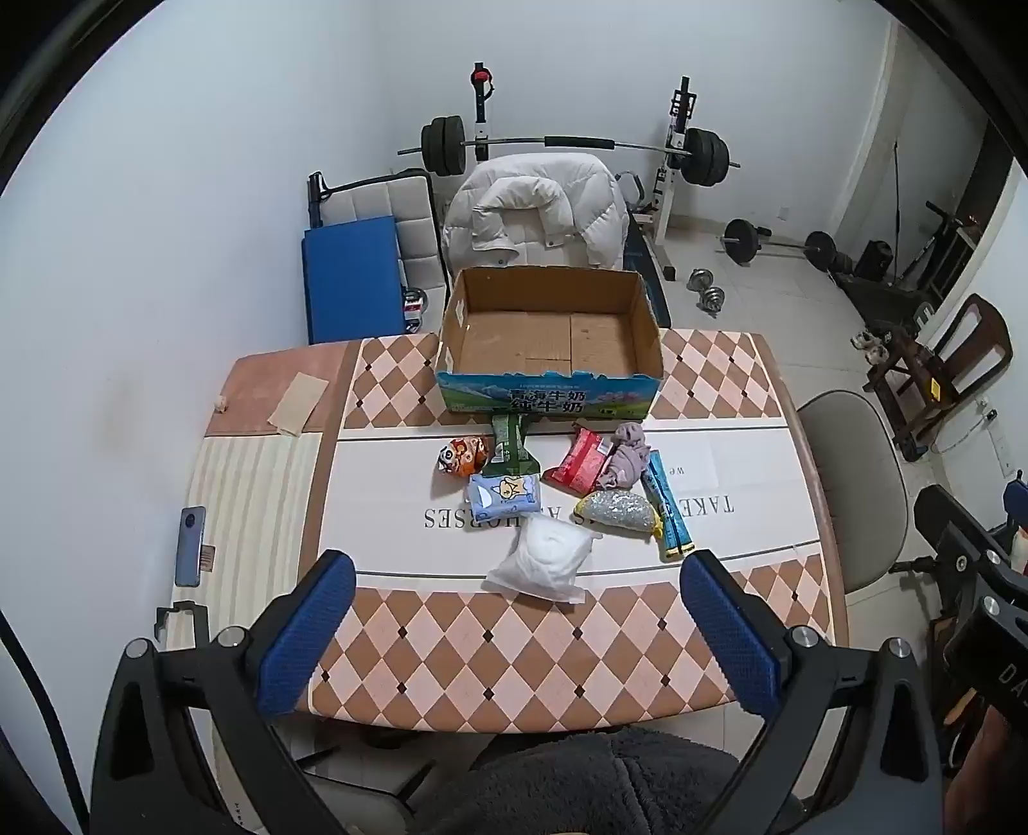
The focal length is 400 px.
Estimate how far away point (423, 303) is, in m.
1.184
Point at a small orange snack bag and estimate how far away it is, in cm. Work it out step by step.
Position in the image: (464, 455)
Opposite edges: (438, 457), (487, 457)
Size in the image = 487 - 438 = 49 px
True size ≈ 7.1 cm
Distance from the camera = focal length · true size / size in the image = 400 · 7.1 / 49 = 58.0 cm
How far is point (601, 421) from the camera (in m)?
0.620
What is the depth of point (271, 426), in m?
0.635
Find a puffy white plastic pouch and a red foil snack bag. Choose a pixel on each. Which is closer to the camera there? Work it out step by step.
Puffy white plastic pouch: pixel (543, 566), depth ≈ 46.9 cm
Red foil snack bag: pixel (578, 464), depth ≈ 55.3 cm
Compare the depths: 46.9 < 55.3
Closer to the camera: puffy white plastic pouch
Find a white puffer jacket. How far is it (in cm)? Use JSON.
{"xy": [536, 212], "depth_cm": 105.7}
